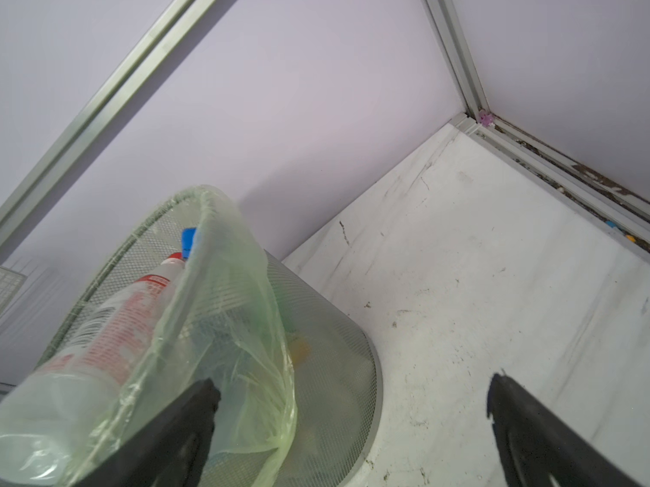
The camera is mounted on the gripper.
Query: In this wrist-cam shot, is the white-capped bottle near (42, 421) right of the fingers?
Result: no
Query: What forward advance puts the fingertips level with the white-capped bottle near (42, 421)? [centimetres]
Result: 3.0 cm
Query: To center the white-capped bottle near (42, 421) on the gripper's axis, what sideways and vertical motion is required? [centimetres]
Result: 16.2 cm to the left, 6.5 cm down
